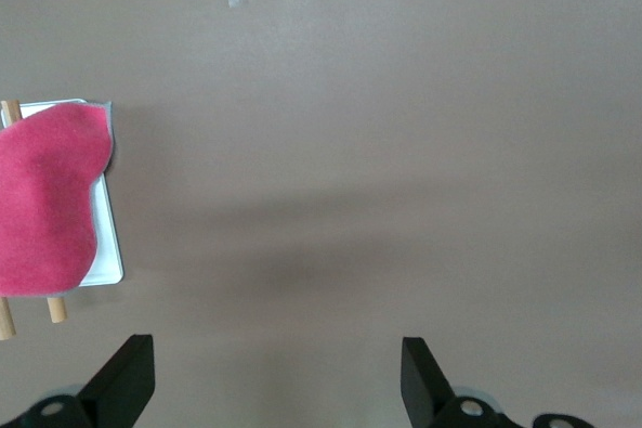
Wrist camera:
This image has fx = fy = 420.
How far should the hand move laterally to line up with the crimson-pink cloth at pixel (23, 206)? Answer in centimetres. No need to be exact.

Approximately 27 centimetres to the left.

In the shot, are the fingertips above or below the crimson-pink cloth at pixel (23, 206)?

The fingertips appear below the crimson-pink cloth at pixel (23, 206) in the shot.

